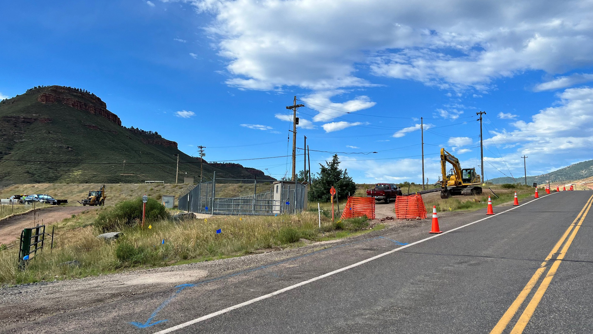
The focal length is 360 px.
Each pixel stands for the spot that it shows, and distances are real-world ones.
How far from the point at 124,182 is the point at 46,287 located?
75.8 meters

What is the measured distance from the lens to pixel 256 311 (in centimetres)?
455

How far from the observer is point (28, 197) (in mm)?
47688

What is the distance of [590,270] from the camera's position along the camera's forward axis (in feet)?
20.4

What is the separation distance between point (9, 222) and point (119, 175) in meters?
48.8

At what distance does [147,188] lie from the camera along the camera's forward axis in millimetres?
57438

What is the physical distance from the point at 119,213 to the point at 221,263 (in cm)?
1635

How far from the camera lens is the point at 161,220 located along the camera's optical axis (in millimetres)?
19859

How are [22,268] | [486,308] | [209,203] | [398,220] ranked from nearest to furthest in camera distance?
[486,308] → [22,268] → [398,220] → [209,203]

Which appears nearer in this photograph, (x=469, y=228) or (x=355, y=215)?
(x=469, y=228)

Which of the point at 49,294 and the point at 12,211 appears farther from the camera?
the point at 12,211

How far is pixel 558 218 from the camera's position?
49.4 feet

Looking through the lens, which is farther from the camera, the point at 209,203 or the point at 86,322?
the point at 209,203

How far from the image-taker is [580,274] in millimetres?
5992

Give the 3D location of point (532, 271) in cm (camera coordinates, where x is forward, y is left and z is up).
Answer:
(626, -417, -183)

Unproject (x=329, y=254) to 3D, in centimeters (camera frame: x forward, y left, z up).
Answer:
(848, -79, -208)

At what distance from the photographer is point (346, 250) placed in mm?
8898

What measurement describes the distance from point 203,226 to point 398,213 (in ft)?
35.2

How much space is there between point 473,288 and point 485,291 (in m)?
0.18

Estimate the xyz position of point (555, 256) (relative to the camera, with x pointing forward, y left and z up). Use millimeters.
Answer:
(7410, -5400, -1871)

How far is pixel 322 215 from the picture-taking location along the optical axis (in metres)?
19.4

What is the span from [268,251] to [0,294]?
19.1 ft

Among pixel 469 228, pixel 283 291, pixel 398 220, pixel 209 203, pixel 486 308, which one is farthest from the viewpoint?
pixel 209 203
